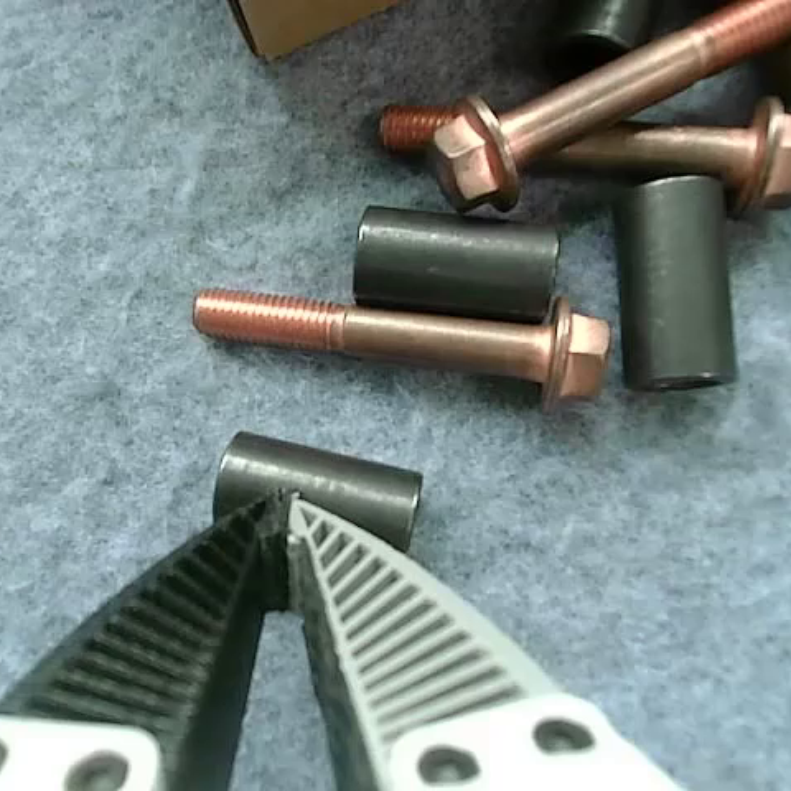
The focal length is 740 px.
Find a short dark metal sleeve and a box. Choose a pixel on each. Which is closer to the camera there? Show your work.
Short dark metal sleeve: at (678, 322), depth ≈ 12.2 cm
Box: at (277, 25), depth ≈ 14.3 cm
Depths: 12.2 < 14.3
Closer: short dark metal sleeve
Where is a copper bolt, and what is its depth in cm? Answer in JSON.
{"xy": [765, 160], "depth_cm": 12.3}
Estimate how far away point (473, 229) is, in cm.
12.9
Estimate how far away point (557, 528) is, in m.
0.14
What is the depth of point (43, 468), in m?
0.15
